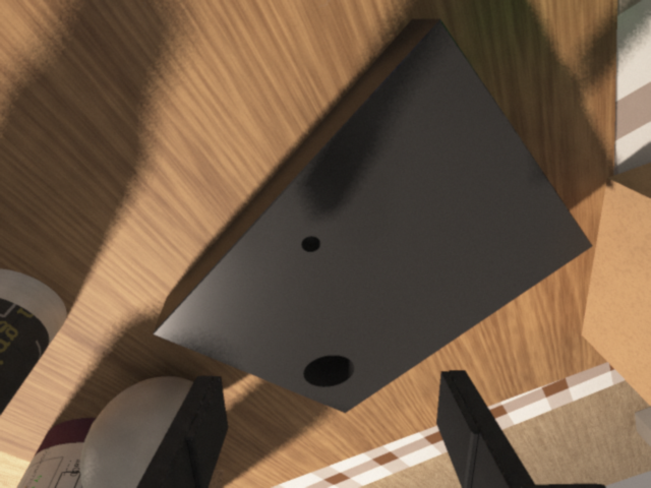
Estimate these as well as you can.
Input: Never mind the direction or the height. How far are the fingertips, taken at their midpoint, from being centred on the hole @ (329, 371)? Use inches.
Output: 2 in.
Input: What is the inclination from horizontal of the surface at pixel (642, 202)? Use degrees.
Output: 90°.
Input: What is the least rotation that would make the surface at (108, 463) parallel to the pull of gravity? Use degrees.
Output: 38°.
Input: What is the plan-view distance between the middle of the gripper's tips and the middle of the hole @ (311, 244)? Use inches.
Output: 1 in.
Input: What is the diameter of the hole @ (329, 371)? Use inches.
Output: 1 in.
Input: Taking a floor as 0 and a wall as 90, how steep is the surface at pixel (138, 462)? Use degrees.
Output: 50°.
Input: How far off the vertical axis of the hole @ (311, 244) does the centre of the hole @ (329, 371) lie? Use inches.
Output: 3 in.
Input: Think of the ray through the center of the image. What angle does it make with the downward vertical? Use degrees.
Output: 35°.
